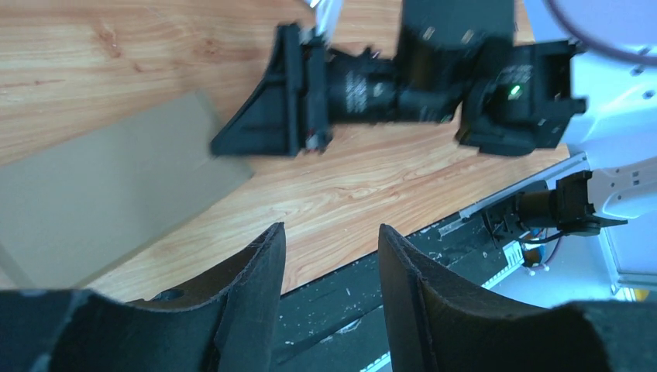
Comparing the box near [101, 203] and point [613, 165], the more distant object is point [613, 165].
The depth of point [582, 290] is 25.7 inches.
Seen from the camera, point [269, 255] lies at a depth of 4.2 inches.
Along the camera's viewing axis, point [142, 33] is 12.6 inches out.
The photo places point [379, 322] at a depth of 16.0 inches.
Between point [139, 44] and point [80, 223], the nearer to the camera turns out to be point [80, 223].
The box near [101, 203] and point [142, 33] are 6.6 inches apart.
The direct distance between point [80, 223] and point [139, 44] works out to 6.9 inches.
